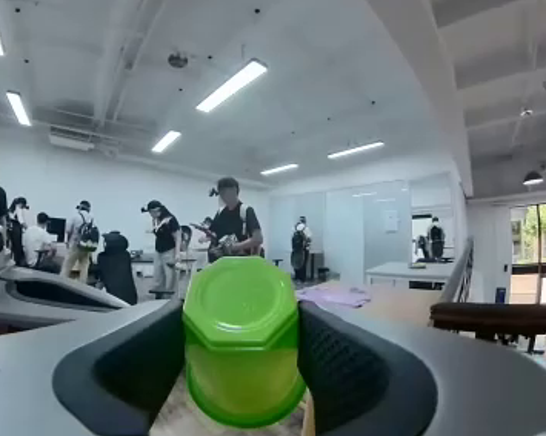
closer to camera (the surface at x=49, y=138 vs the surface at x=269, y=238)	surface at x=49, y=138
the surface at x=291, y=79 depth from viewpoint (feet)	10.8
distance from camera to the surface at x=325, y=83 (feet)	11.3
